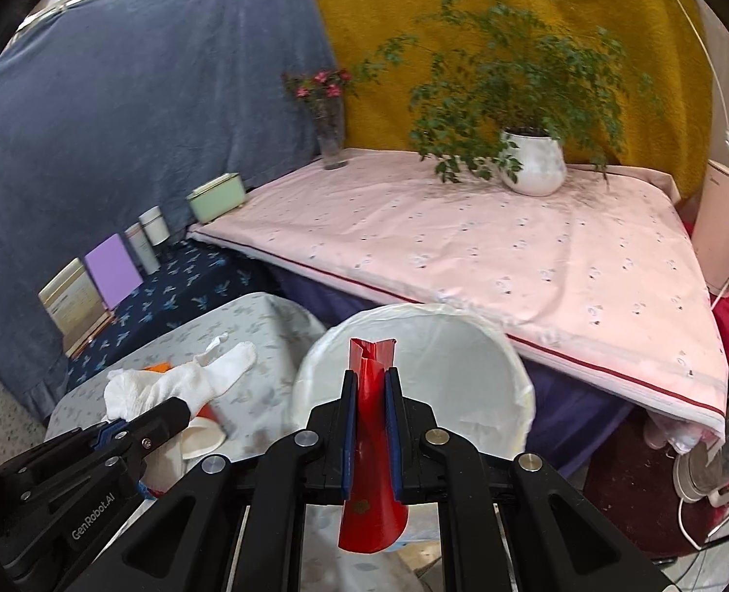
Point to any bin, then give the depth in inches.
(441, 358), 15.9 in
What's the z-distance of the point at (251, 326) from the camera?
18.0 in.
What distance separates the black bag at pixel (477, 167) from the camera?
There isn't a black bag in this view.
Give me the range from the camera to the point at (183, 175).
Estimated at 34.8 in.
